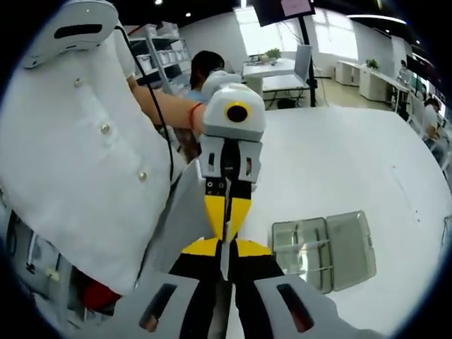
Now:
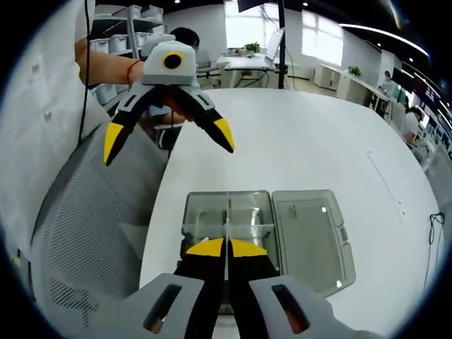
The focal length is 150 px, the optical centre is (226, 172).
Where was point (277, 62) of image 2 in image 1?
[308, 78]
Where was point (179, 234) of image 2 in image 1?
hidden
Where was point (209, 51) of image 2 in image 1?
[231, 62]
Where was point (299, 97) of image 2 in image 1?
[330, 114]
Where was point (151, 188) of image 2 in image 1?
hidden
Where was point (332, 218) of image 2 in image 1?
[363, 231]
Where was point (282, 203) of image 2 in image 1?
[331, 223]
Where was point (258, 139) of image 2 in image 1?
[309, 169]
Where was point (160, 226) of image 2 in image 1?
hidden
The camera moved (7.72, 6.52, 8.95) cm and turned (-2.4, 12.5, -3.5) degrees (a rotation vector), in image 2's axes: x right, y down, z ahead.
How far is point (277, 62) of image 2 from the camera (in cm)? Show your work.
In image 1: (308, 78)
Lens distortion: too large to triangulate
Depth by eye: about 68.4 cm
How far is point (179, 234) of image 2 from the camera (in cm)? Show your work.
In image 1: hidden, so can't triangulate
Depth by eye: about 21.0 cm
